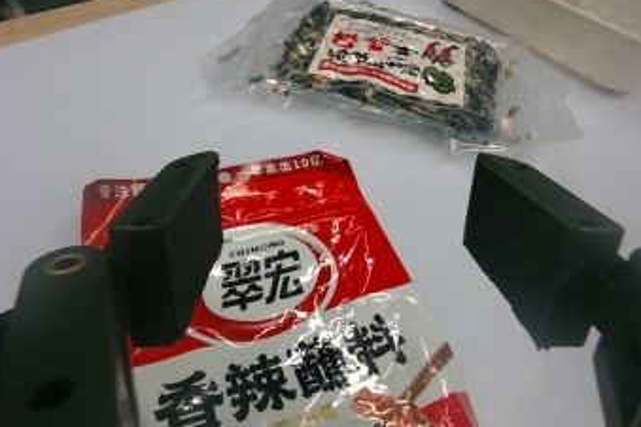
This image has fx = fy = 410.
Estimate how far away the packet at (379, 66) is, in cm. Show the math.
Physical size: about 24.5 cm
Opposite edges: (245, 30), (535, 109)
Size in pixels = sqrt((535 - 245)^2 + (109 - 30)^2) = 301 px
Distance = focal length * physical size / size in pixels = 410 * 24.5 / 301 = 33.4 cm
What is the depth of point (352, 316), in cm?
20.3
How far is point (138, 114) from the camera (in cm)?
28.3
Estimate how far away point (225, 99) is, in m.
0.302
